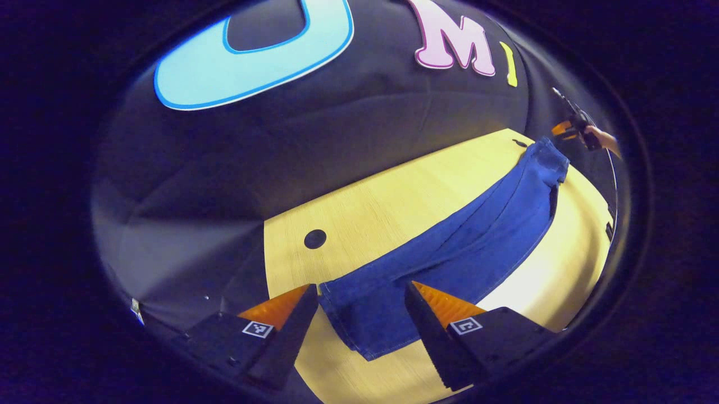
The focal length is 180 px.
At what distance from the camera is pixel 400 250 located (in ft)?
1.06

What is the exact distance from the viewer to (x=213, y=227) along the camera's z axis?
334 millimetres

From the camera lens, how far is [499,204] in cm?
33.2

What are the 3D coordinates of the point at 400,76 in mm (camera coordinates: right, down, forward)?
(72, -255, 228)

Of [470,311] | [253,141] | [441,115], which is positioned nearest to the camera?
[470,311]

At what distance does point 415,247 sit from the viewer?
1.044 ft

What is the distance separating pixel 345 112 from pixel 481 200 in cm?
36.4

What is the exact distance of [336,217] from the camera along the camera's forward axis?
16.68 inches

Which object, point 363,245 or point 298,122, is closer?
point 298,122

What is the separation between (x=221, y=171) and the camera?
25.1cm

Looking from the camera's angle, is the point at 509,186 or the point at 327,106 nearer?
the point at 327,106

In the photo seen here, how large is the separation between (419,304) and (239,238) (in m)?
0.47

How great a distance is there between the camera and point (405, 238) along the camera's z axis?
341mm

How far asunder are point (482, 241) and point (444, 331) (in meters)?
0.30

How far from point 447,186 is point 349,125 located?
0.29m

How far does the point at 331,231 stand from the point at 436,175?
321 mm

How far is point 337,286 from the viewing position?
0.965 ft

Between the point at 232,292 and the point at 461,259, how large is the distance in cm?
57.8

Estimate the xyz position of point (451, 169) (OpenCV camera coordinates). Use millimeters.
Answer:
(264, -119, 455)

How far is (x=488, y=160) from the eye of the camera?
0.45 metres

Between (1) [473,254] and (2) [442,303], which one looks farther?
(1) [473,254]

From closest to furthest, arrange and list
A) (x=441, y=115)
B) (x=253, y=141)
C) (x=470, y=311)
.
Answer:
(x=470, y=311), (x=253, y=141), (x=441, y=115)

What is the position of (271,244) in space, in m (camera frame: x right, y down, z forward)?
(-0.219, 0.109, 0.400)
